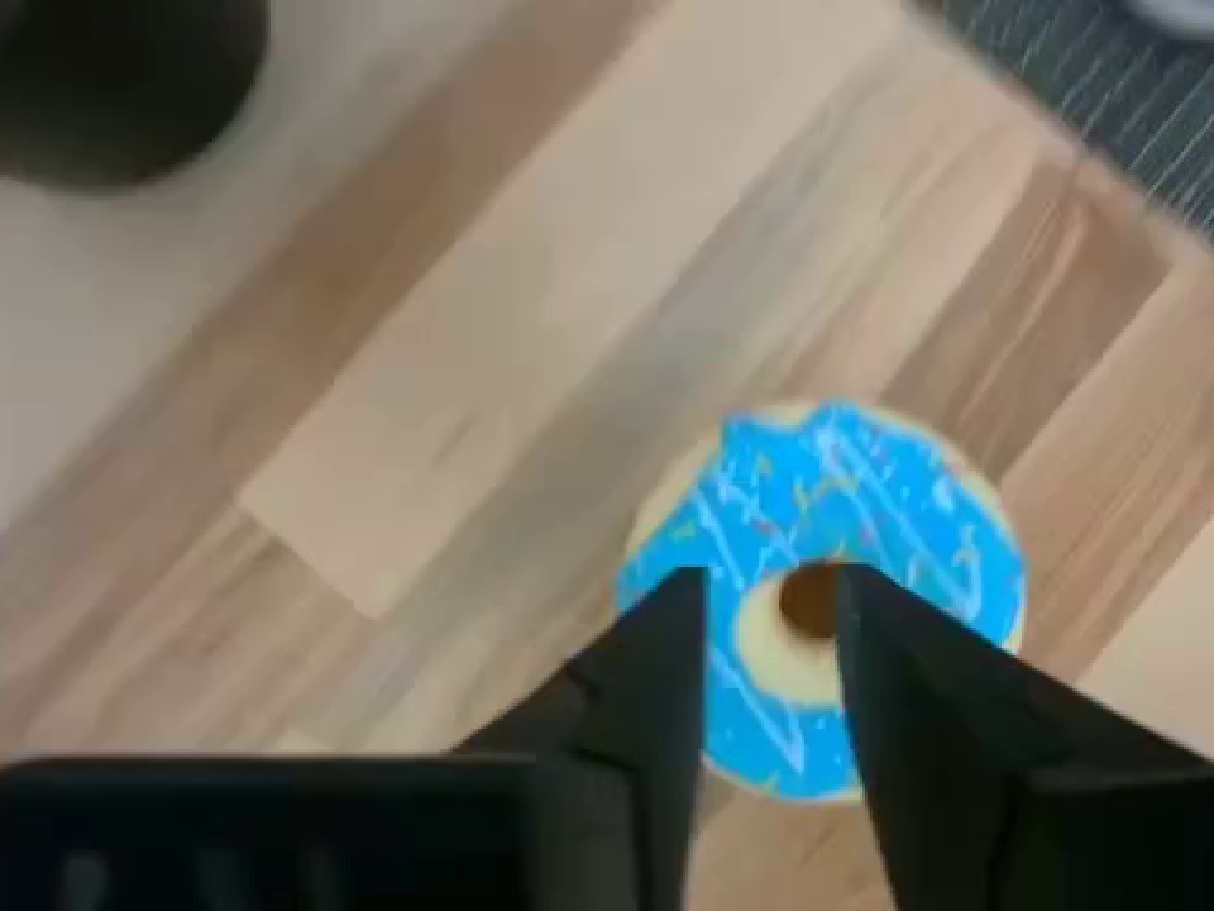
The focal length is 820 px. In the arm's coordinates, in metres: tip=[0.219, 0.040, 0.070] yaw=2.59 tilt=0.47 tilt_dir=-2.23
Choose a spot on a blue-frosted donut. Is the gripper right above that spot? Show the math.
Blue-frosted donut: at (825, 489)
Going straight down, the gripper lands at: (745, 593)
Error right in the image ≈ 0.016 m
Error up in the image ≈ 0.020 m
Image right, in the arm's axes = (cos(yaw), sin(yaw)) = (cos(2.59), sin(2.59)) = (-0.852, 0.524)
Image up, in the arm's axes = (-sin(yaw), cos(yaw)) = (-0.524, -0.852)
Move = error right × image right + error up × image up = 0.016 × (-0.852, 0.524) + 0.020 × (-0.524, -0.852) = (-0.024, -0.009) m
New position = tip + move = (0.219, 0.040) + (-0.024, -0.009) = (0.195, 0.031) m
Distance to move = √((-0.024)² + (-0.009)²) = 0.026 m
Lined up (within 0.02 m)? 0.026 ≥ 0.02, so no
